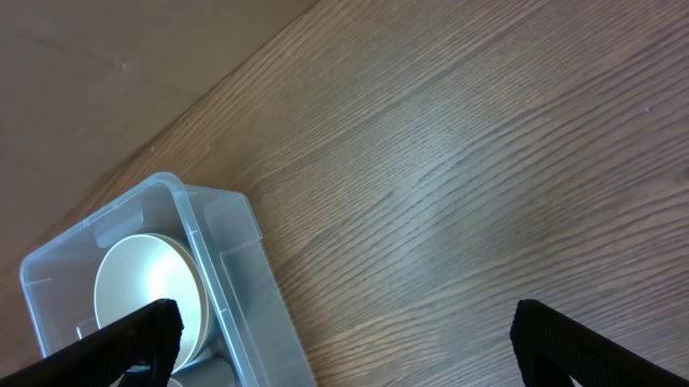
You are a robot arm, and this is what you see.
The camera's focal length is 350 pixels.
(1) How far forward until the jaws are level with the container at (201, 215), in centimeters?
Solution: Still 24 cm.
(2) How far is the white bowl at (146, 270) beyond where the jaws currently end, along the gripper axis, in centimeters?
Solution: About 29 cm, forward only.
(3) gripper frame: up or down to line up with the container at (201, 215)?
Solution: In the end effector's frame, pointing straight at the container at (201, 215) requires the gripper to move down.
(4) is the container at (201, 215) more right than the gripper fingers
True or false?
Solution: false
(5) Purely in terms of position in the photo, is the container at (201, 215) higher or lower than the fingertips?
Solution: The container at (201, 215) is higher in the photo.
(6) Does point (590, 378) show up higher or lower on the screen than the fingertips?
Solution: In the picture, point (590, 378) appears lower than the fingertips.
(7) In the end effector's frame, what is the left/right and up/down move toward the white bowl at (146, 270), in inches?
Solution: Move 10 in to the left and 8 in down.
